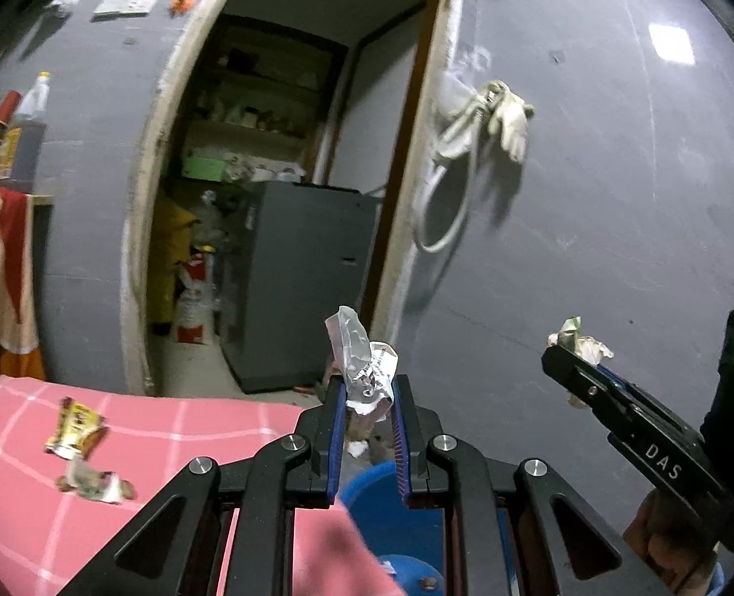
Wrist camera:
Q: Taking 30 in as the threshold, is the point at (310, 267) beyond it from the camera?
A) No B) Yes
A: B)
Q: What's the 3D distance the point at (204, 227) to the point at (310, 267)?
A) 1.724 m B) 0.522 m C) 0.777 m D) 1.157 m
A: C)
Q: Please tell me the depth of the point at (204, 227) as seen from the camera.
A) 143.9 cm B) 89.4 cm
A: A)
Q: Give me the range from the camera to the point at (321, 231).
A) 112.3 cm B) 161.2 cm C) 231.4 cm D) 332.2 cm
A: A)
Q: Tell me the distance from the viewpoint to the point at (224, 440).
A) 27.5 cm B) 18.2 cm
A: A)
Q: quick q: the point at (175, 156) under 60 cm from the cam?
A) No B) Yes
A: A)
